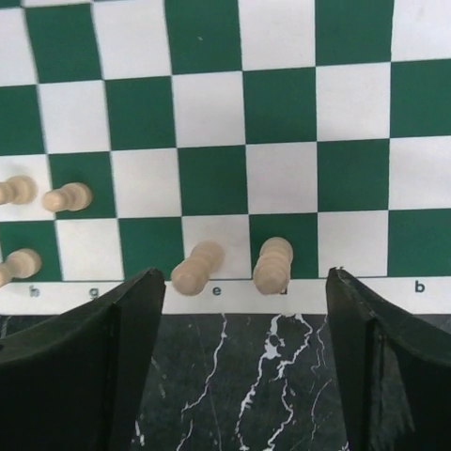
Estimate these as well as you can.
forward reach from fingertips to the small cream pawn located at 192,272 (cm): 2.0
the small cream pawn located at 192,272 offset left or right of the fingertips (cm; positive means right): -2.4
